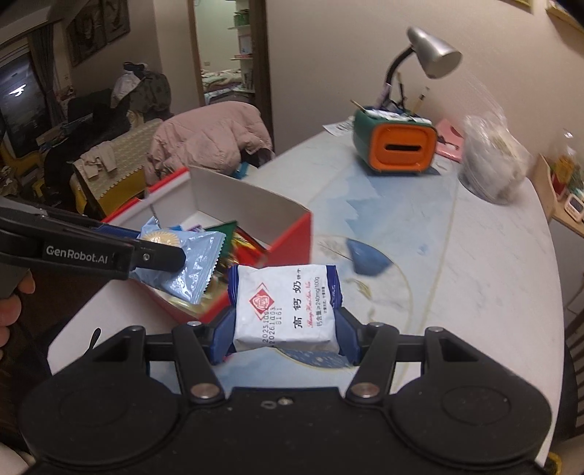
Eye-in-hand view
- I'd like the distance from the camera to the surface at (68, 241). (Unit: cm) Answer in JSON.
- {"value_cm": 9.9}
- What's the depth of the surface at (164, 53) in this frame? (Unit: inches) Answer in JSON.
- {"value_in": 57.2}
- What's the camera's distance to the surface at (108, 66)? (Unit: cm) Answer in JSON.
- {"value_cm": 181.9}
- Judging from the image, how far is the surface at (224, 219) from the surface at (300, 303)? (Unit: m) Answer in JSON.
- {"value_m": 0.391}
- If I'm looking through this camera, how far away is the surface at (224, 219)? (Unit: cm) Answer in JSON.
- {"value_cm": 50.6}
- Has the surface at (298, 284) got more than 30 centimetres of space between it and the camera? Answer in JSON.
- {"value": false}
